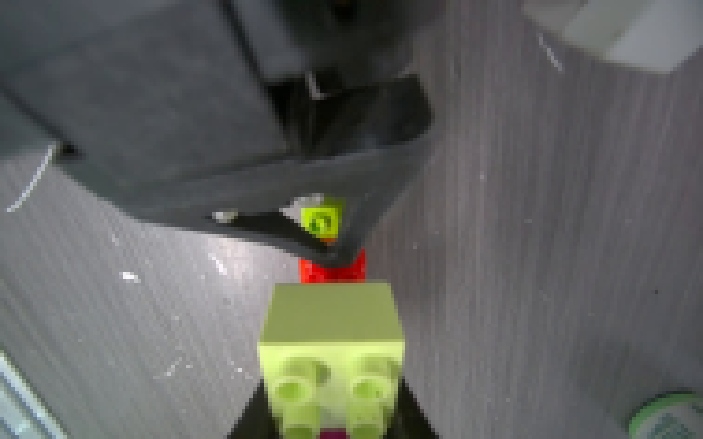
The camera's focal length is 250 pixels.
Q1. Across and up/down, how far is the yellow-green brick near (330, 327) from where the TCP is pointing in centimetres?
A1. left by 0.2, then up by 4.4

